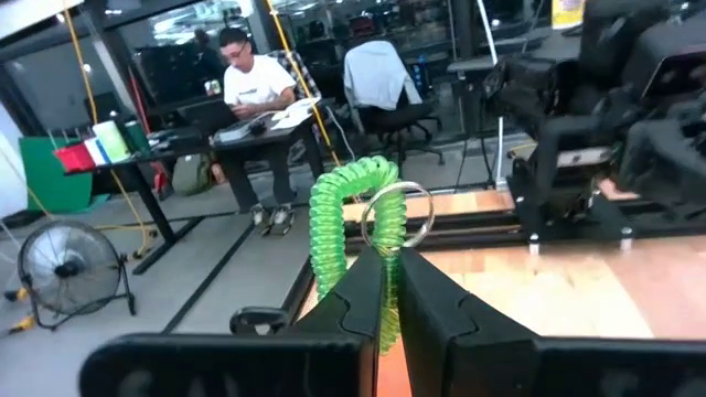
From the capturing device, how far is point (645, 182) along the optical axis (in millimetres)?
273

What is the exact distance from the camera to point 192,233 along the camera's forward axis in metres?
2.928

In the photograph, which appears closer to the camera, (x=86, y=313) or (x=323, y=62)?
(x=86, y=313)

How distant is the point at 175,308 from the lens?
6.671ft

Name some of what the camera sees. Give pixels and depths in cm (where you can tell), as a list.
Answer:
- green coiled ring [344,204]
- thin metal ring [399,213]
- person [253,94]: 242.5 cm

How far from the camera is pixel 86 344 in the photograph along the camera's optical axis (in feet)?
6.233

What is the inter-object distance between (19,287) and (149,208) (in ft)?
3.308

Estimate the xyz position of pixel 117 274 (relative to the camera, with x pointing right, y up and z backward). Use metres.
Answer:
(-1.442, -0.434, -2.136)

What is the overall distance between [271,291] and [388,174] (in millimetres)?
1994

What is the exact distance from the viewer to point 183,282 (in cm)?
226.3

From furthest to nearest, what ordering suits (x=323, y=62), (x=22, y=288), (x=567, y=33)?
1. (x=323, y=62)
2. (x=22, y=288)
3. (x=567, y=33)

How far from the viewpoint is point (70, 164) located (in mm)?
2184

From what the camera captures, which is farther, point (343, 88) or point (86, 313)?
point (343, 88)

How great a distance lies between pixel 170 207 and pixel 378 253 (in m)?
3.963

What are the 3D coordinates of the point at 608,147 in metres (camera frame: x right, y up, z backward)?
(0.204, 0.045, -0.287)

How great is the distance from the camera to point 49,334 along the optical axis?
2.060 metres

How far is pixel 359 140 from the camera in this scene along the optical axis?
3.371m

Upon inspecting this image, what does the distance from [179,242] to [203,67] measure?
1.861 metres
